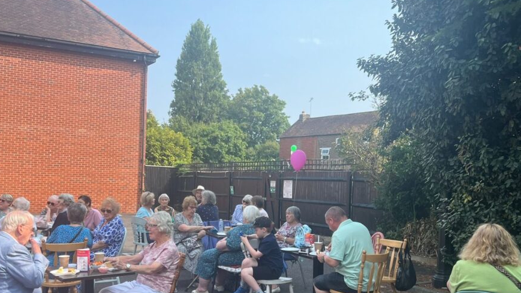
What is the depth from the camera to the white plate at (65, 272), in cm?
488.7
